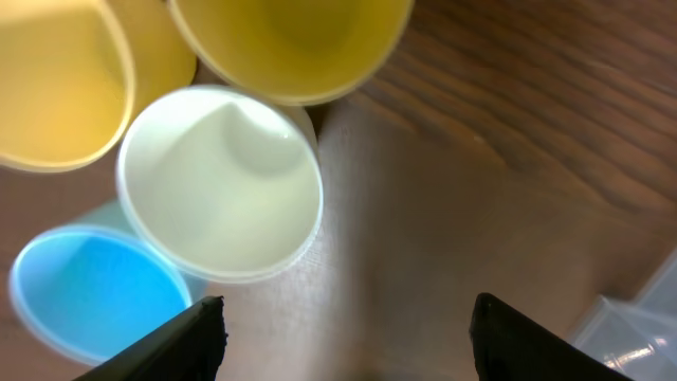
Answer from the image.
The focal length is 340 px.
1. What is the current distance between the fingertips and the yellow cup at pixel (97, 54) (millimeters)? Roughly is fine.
190
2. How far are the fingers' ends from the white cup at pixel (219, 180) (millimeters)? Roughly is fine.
118
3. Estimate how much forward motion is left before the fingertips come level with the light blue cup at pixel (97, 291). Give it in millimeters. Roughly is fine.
67
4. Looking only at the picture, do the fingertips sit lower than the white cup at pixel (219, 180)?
yes
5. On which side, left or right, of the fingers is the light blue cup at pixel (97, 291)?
left
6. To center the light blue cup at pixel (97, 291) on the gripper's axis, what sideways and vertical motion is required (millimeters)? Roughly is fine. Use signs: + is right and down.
[-128, 54]
